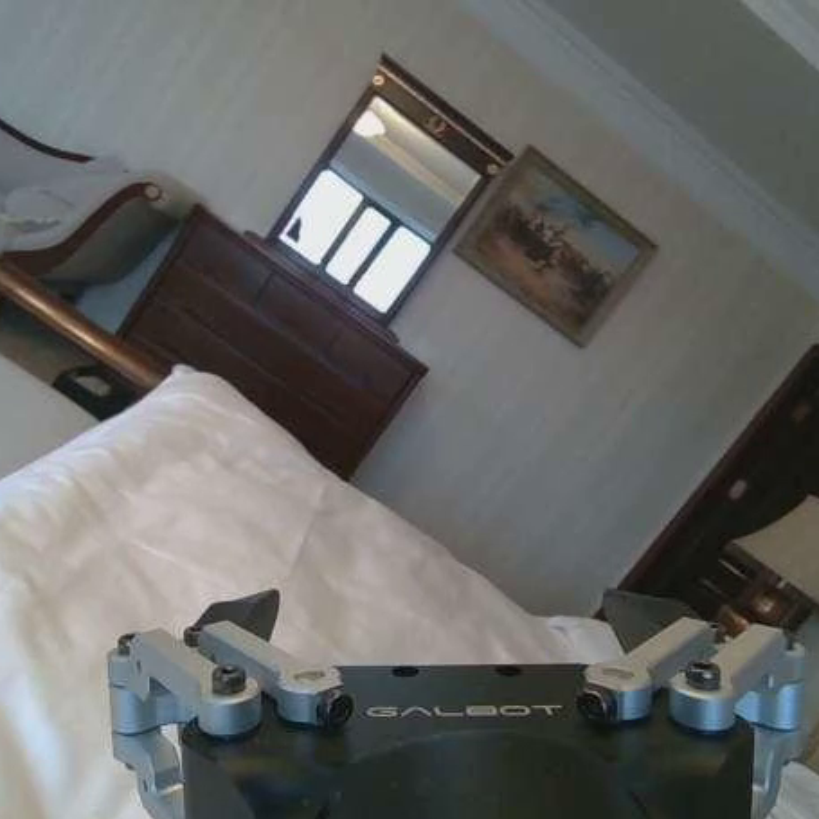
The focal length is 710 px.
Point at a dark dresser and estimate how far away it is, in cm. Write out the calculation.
Position in the image: (227, 310)
Edge pixels: (159, 268), (393, 417)
Size in the image = sqrt((393 - 159)^2 + (417 - 268)^2) = 277 px
Real size ≈ 114.2 cm
Distance from the camera = focal length * real size / size in the image = 710 * 114.2 / 277 = 292.7 cm
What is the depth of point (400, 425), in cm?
355.4
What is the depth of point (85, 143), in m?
3.21
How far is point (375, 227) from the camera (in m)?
3.35
